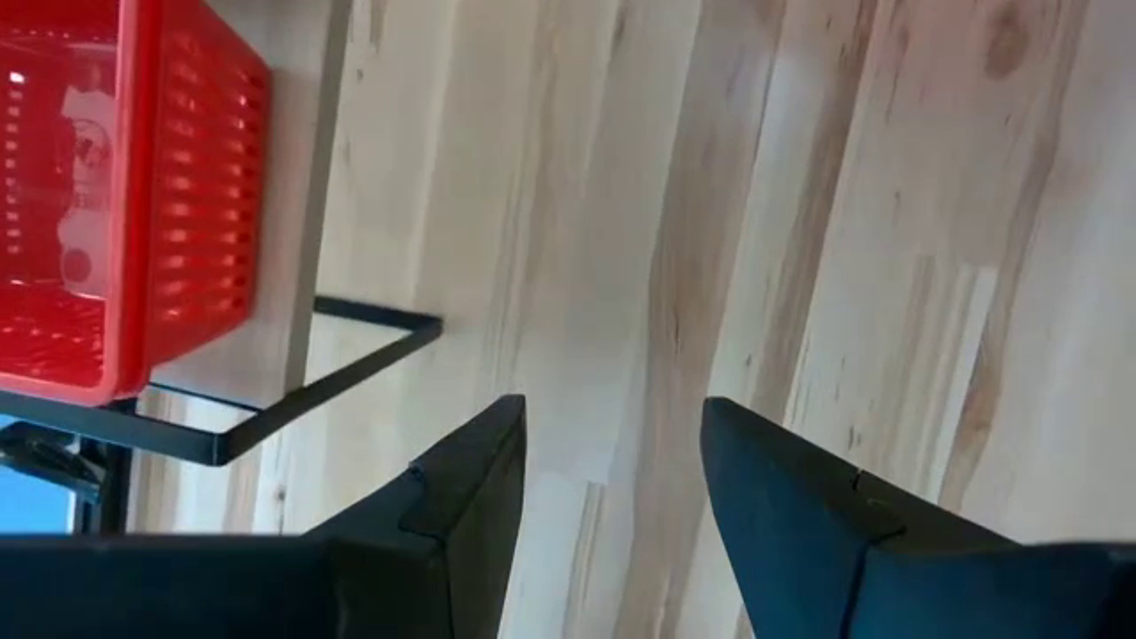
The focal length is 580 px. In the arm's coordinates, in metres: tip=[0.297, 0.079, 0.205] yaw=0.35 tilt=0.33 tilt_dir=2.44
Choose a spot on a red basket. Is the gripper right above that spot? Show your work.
Red basket: at (132, 78)
Spot straight below the gripper: (657, 334)
Error right in the image ≈ -0.113 m
Error up in the image ≈ 0.074 m
Image right, in the arm's axes = (cos(yaw), sin(yaw)) = (cos(0.35), sin(0.35)) = (0.939, 0.343)
Image up, in the arm's axes = (-sin(yaw), cos(yaw)) = (-0.343, 0.939)
Move = error right * image right + error up * image up = -0.113 * (0.939, 0.343) + 0.074 * (-0.343, 0.939) = (-0.131, 0.031) m
Goal = tip + move = (0.297, 0.079) + (-0.131, 0.031) = (0.166, 0.110) m
Distance to move = sqrt((-0.131)^2 + 0.031^2) = 0.135 m
Lined up (within 0.02 m)? 0.135 >= 0.02, so no
